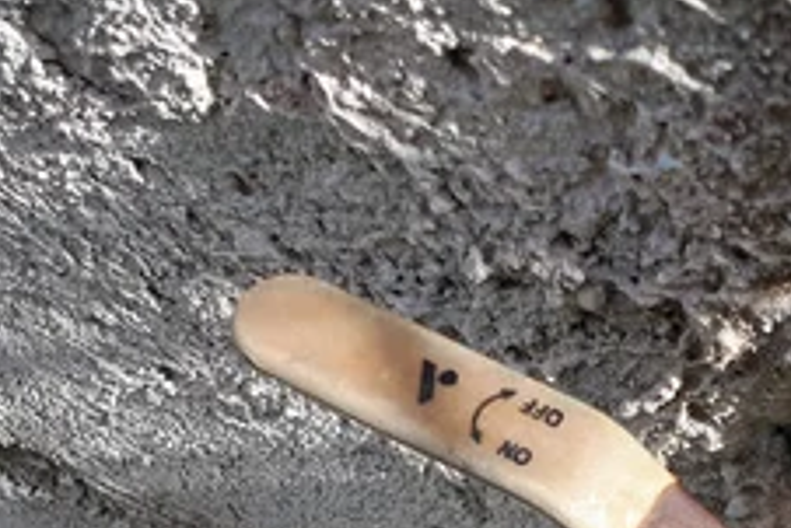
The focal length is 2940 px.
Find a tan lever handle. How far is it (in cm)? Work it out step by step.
Position in the image: (456, 407)
Endpoints: (239, 298), (652, 508)
Size in pixels = sqrt((652 - 239)^2 + (508 - 298)^2) = 463 px
True size ≈ 6.9 cm
Distance = focal length * true size / size in pixels = 2940 * 6.9 / 463 = 43.8 cm
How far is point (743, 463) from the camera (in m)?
0.514
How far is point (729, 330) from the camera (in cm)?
48.8
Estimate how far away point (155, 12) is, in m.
0.495
